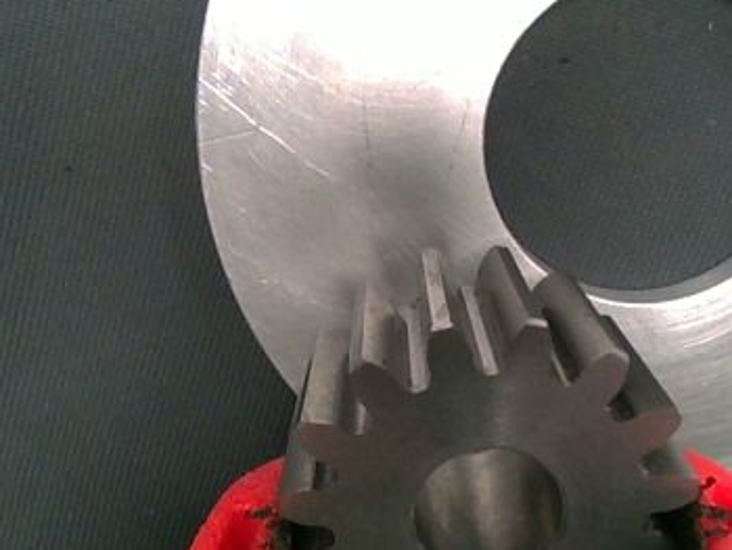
Seen from the camera, the shiny round disc at <358, 122> lies at a depth of 108mm.
The range from the camera to point <540, 438> is 76mm.
In camera coordinates, point <243, 283> has a depth of 113mm.
Point <371, 490> and point <275, 331> differ in depth, and the closer of them is point <371, 490>.
The estimated depth of point <482, 113> from the camera is 107mm.
